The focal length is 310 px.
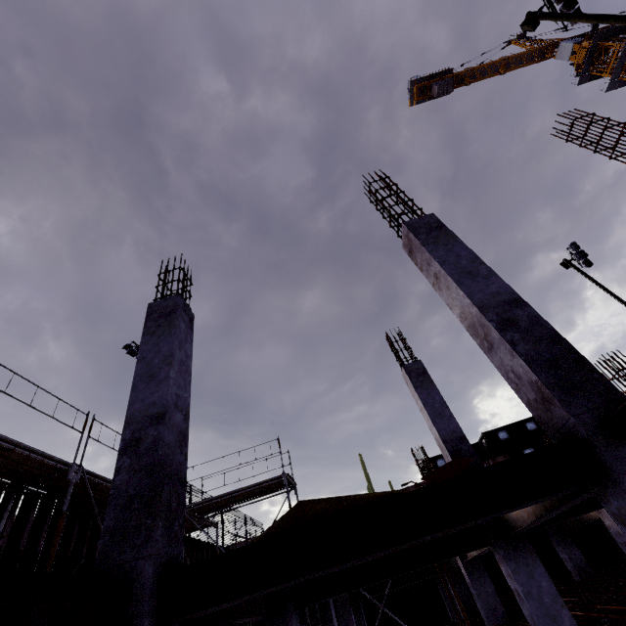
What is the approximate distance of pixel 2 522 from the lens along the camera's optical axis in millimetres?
7012

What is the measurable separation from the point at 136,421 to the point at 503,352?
487cm

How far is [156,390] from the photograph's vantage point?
4.44 meters

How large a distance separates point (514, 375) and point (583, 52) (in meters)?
63.3

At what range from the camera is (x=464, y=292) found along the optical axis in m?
4.48

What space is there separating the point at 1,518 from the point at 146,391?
6.60 meters

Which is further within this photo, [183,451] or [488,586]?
[488,586]

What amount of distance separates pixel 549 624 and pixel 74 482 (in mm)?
10149

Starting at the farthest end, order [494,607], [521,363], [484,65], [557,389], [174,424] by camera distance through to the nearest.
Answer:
1. [484,65]
2. [494,607]
3. [174,424]
4. [521,363]
5. [557,389]

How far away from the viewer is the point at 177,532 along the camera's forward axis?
3588 mm

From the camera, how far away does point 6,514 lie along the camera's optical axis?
7141 millimetres

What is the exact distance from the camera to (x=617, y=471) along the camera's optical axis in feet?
9.20

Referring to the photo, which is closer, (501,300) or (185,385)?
(501,300)

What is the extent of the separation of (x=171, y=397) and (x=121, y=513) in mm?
1402

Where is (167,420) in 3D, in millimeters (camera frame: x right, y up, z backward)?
(-1914, -1412, -4125)

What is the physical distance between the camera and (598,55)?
40.9 m

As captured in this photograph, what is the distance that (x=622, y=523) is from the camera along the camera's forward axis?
294 cm

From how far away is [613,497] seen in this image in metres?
2.94

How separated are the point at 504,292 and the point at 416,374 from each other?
210 inches

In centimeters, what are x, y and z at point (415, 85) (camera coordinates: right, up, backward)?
(1506, 3351, -4612)

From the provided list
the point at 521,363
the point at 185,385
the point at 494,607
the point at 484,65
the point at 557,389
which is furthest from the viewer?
the point at 484,65

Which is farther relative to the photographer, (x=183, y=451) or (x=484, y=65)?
(x=484, y=65)

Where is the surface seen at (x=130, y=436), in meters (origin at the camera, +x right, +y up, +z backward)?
(-2.35, -1.59, -4.03)
